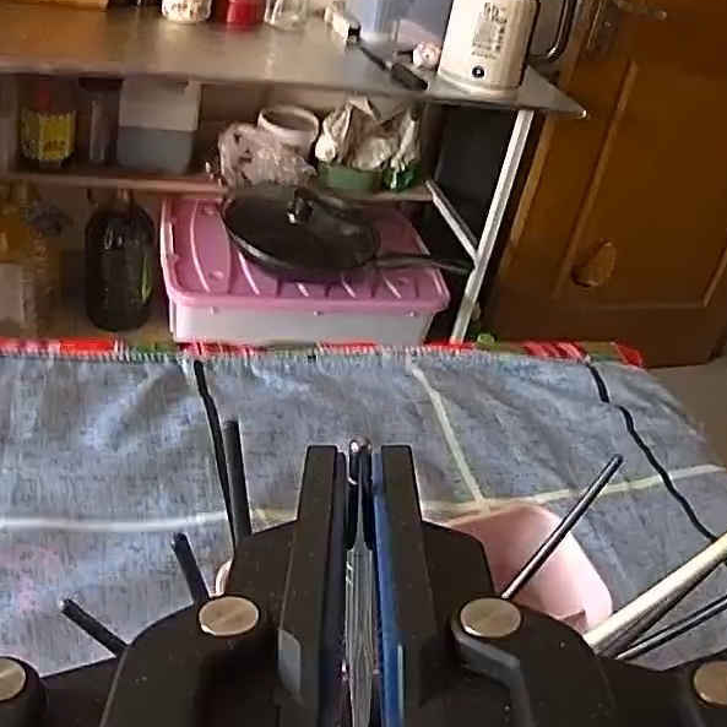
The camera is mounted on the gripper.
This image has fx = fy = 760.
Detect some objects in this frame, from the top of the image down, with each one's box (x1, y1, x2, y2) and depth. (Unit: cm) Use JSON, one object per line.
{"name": "clear plastic container", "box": [116, 77, 201, 175], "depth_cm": 144.1}
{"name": "clear plastic container", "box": [76, 78, 121, 167], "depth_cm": 140.6}
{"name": "black frying pan", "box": [222, 185, 468, 283], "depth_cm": 138.2}
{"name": "dark glass bottle", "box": [85, 191, 157, 332], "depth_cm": 157.4}
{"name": "pink storage box", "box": [161, 197, 450, 347], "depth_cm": 133.1}

